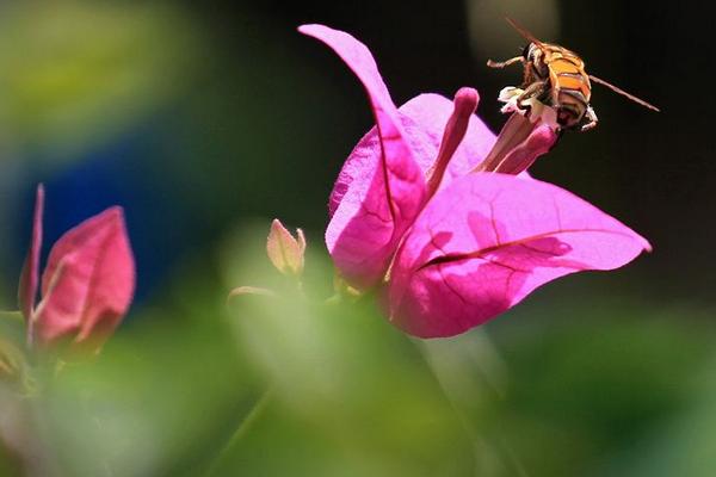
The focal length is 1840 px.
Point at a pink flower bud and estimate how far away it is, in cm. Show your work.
Pixel: (79, 282)
Endpoints: (50, 344), (115, 206)
Apparent span = √((115 - 50)² + (344 - 206)²) = 153 px
Real span ≈ 1.7 cm
Depth = focal length · real span / apparent span = 1840 · 1.7 / 153 = 20.4 cm
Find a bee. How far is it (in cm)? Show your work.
Pixel: (559, 81)
Endpoints: (507, 22), (658, 110)
Apparent span = √((658 - 507)² + (110 - 22)²) = 175 px
Real span ≈ 2.5 cm
Depth = focal length · real span / apparent span = 1840 · 2.5 / 175 = 26.3 cm
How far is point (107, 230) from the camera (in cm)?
20.1
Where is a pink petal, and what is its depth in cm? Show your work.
Pixel: (498, 252)
Endpoints: (388, 290), (617, 221)
Apparent span = √((617 - 388)² + (290 - 221)²) = 239 px
Real span ≈ 3.0 cm
Depth = focal length · real span / apparent span = 1840 · 3.0 / 239 = 23.1 cm
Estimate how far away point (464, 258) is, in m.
0.23
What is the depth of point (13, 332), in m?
0.21
